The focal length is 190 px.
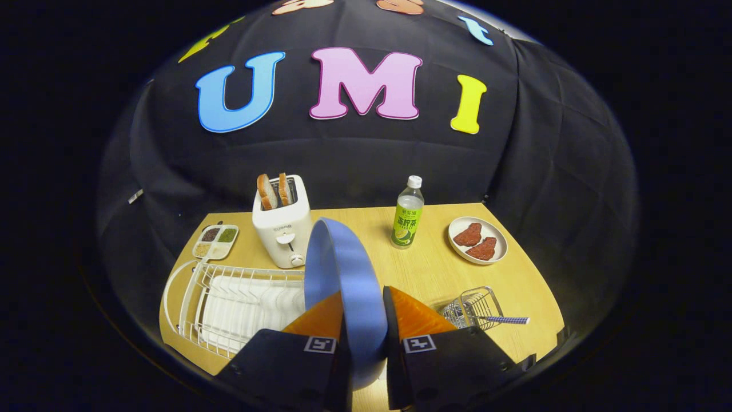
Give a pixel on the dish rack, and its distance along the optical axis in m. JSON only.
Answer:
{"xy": [228, 303], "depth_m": 0.267}

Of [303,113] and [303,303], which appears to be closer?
[303,303]

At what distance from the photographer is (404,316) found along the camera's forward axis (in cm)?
9.1

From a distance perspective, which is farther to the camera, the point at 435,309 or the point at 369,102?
the point at 369,102

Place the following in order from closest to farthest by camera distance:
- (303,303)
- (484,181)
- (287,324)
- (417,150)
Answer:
(287,324) < (303,303) < (417,150) < (484,181)

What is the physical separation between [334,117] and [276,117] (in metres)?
0.175

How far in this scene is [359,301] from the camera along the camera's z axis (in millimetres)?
90

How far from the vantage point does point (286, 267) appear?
377mm

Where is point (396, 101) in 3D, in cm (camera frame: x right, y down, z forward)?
(7.7, -39.0, 47.1)

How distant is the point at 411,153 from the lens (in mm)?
599

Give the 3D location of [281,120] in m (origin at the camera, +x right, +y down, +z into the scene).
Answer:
(-0.260, -0.309, 0.434)

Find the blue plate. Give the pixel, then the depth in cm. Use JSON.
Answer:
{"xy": [342, 274], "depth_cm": 10.1}

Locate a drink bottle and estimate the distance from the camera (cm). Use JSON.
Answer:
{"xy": [408, 212], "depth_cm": 39.3}

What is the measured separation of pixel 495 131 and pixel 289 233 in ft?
2.890

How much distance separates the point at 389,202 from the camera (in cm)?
71.2

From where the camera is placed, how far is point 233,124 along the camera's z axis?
388 millimetres

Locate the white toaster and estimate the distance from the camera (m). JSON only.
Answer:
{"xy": [283, 229], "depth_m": 0.316}

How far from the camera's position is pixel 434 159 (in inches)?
24.98

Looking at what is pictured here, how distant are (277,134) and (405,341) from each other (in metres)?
0.595

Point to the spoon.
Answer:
(503, 320)

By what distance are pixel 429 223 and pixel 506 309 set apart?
1.215 feet

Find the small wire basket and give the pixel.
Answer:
(472, 308)

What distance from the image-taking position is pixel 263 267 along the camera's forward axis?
375mm
